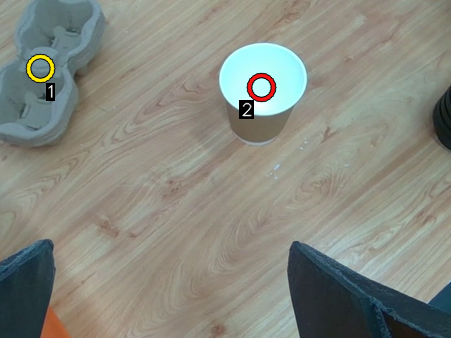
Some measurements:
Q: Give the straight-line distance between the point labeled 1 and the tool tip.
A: Around 427 mm.
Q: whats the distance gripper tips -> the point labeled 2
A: Around 336 mm.
